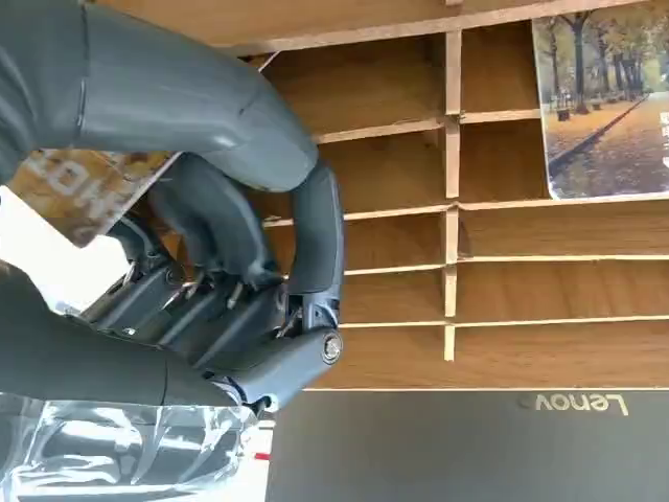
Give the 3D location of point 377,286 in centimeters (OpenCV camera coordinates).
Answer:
(1.7, 1.4, 18.0)

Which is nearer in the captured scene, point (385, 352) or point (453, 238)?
point (453, 238)

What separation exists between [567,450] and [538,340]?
0.113 m

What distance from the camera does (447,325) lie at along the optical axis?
17.0 centimetres

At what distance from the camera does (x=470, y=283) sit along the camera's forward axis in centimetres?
17.5

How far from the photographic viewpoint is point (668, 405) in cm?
26.8

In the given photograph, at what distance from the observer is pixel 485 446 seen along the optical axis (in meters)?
0.264

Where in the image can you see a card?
[641,99]

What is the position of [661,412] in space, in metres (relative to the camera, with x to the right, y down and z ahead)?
(0.185, 0.092, 0.266)

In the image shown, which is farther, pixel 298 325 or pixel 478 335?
pixel 478 335

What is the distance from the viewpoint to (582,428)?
264 millimetres

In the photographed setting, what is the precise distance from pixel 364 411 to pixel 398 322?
13.1 cm

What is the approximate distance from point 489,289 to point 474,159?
0.176 ft

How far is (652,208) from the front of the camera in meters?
0.153

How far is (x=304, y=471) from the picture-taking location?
0.262 metres

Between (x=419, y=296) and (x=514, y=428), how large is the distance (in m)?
0.146

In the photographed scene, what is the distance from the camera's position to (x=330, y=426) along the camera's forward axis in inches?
10.93
